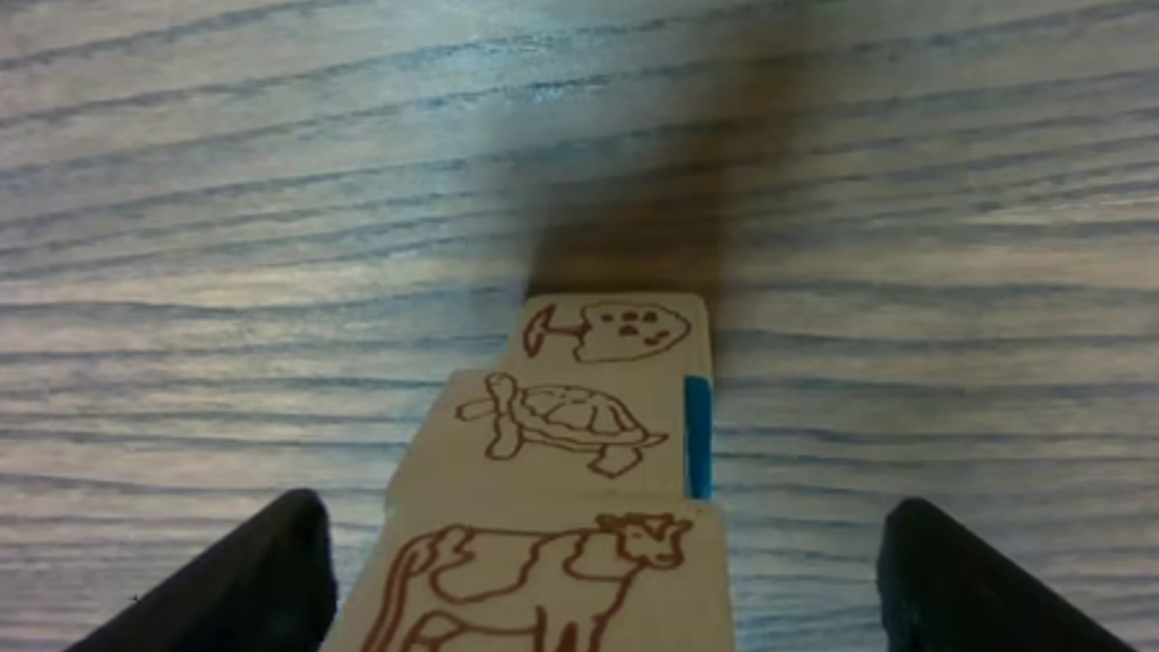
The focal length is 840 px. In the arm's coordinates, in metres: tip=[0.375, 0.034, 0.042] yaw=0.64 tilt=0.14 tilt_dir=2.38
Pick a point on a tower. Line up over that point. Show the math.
Tower: pixel (580, 417)
Where the gripper would land: (633, 358)
Error right in the picture ~ -0.005 m
Error up in the picture ~ 0.012 m (measured parallel to the ground, though from here the point appears below the landing spot)
Picture right, in the arm's axes = (cos(yaw), sin(yaw)) = (cos(0.64), sin(0.64)) = (0.802, 0.597)
Picture up, in the arm's axes = (-sin(yaw), cos(yaw)) = (-0.597, 0.802)
Move = error right * picture right + error up * picture up = -0.005 * (0.802, 0.597) + 0.012 * (-0.597, 0.802) = (-0.011, 0.007) m
New position = tip + move = (0.375, 0.034) + (-0.011, 0.007) = (0.364, 0.041) m
Length of the move = sqrt((-0.011)**2 + 0.007**2) = 0.013 m
Lined up to begin with (within 0.02 m)? 0.013 < 0.02, so yes
